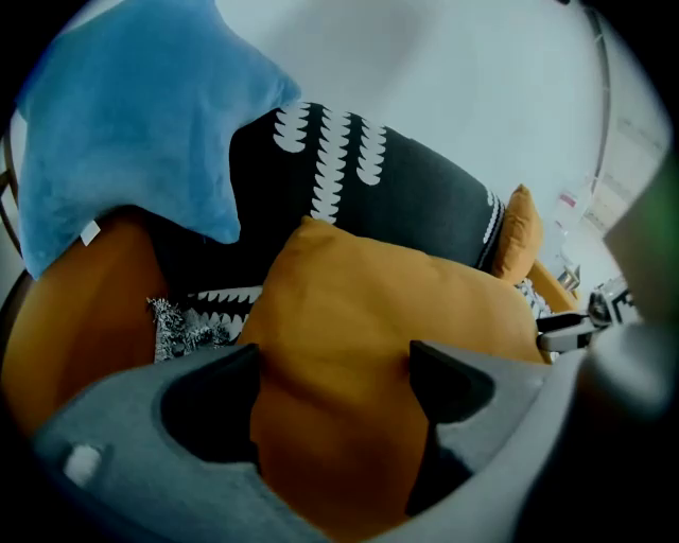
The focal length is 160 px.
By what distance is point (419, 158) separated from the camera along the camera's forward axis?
0.252 m

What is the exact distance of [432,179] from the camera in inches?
11.01

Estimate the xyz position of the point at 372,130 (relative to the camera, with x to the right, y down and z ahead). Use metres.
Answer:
(0.052, -0.226, 0.208)

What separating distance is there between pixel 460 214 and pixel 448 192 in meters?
0.090

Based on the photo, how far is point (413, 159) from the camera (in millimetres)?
249

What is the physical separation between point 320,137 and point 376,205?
140 mm

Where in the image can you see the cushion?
(361, 319)

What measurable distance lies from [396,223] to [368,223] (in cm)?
6.2

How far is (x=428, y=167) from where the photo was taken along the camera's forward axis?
26.4cm

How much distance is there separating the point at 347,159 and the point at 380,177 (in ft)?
0.213

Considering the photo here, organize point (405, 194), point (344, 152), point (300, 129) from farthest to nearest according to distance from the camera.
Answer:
point (405, 194)
point (344, 152)
point (300, 129)

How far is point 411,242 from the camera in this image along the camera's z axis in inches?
13.16

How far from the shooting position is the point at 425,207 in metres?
0.304

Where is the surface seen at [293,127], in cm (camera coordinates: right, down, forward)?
(-6.4, -19.4, 17.0)

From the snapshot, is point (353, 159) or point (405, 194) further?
point (405, 194)

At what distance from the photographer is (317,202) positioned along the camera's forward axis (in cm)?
23.1

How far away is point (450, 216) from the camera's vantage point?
0.342 meters

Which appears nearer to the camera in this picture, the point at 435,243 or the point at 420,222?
the point at 420,222
